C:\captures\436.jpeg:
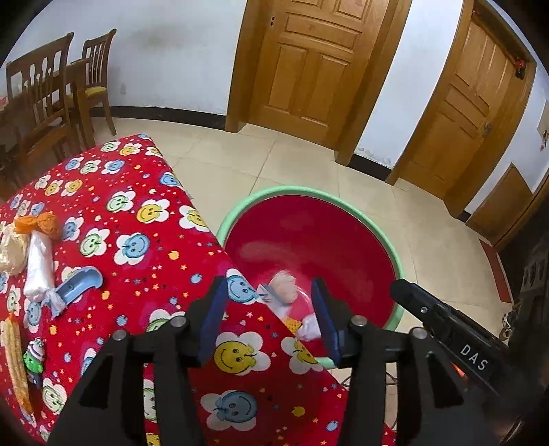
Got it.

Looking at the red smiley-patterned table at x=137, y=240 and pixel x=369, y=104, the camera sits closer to the red smiley-patterned table at x=137, y=240.
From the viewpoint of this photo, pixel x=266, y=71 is 128.3 centimetres away.
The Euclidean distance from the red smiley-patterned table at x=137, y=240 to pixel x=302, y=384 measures 18.6 centimetres.
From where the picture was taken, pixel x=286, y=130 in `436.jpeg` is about 161.5 centimetres away.
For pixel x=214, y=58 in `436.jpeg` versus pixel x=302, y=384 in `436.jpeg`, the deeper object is pixel x=214, y=58 in `436.jpeg`.
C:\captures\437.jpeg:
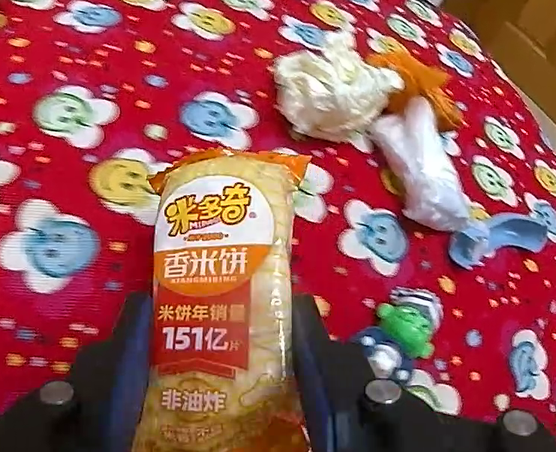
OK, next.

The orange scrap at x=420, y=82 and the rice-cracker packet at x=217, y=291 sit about 17.8 centimetres from each other.
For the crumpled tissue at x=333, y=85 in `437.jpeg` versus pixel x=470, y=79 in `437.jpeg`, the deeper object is pixel x=470, y=79 in `437.jpeg`.
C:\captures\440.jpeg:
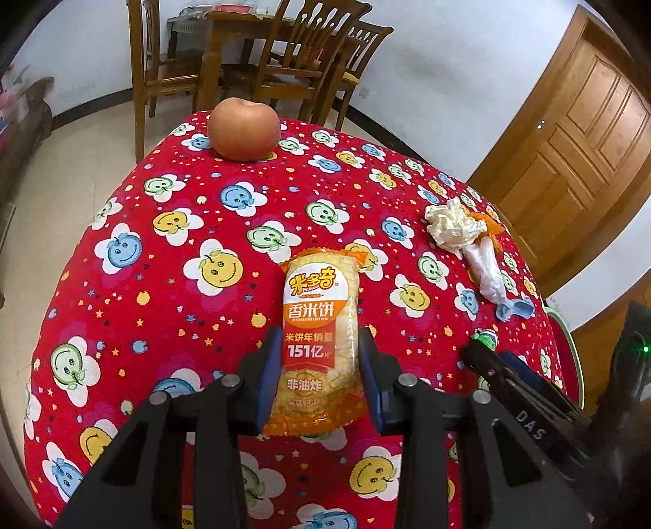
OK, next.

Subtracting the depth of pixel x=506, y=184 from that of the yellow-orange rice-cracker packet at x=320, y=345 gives -125.1 centimetres.
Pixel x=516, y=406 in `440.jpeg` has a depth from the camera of 9.0 centimetres.
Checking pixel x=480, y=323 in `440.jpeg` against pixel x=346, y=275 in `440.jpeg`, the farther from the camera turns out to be pixel x=480, y=323 in `440.jpeg`.
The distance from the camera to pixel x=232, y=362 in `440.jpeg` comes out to 12.2 centimetres.
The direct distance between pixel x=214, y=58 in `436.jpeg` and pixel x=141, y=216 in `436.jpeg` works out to 148.3 centimetres.
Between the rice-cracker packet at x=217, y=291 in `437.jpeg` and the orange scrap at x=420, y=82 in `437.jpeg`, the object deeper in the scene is the orange scrap.
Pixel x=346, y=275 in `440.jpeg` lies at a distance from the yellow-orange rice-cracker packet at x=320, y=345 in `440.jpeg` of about 3.8 centimetres.
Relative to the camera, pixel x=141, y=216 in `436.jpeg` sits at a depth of 18.7 centimetres.
